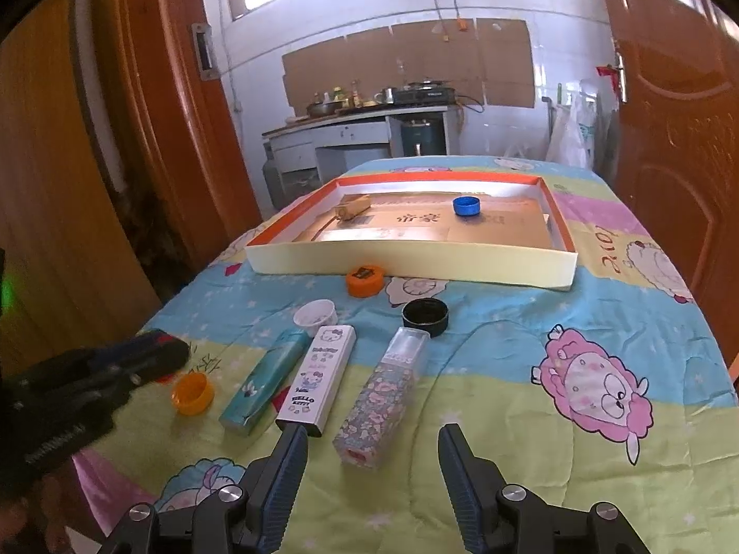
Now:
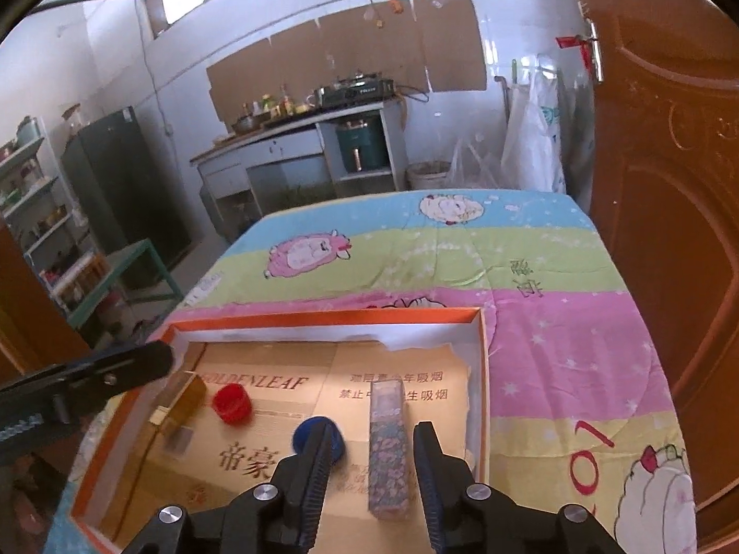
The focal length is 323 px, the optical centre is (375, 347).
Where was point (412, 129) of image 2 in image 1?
[467, 135]
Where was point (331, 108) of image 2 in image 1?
[401, 105]
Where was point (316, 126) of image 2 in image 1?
[386, 118]
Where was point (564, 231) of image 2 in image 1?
[586, 181]
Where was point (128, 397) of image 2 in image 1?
[308, 202]
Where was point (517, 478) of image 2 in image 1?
[571, 233]
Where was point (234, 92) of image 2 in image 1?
[306, 81]
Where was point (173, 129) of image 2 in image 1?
[243, 107]
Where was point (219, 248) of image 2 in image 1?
hidden
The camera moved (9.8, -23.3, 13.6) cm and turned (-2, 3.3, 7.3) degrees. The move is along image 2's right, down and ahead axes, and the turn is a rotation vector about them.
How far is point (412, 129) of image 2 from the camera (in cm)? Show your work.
In image 1: (467, 135)
Lens distortion: too large to triangulate
Depth: about 156.7 cm
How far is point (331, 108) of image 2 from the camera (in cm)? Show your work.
In image 1: (401, 105)
Lens distortion: too large to triangulate
Depth: about 121.9 cm
